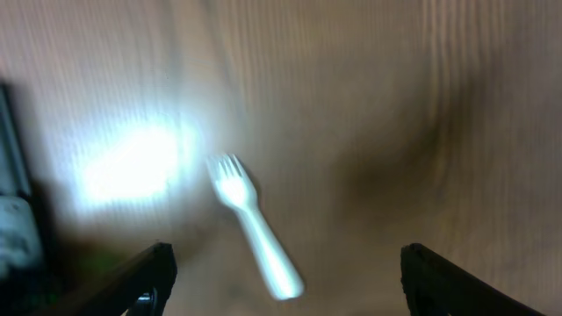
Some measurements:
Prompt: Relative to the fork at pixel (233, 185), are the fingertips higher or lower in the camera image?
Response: lower

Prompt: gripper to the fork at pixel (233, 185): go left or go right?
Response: left

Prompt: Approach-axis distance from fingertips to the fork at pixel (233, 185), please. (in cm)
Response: 16.5 cm

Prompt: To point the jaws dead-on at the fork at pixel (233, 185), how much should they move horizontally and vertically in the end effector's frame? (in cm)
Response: 4.8 cm to the left, then 7.2 cm down

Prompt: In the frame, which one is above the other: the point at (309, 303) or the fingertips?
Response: the fingertips

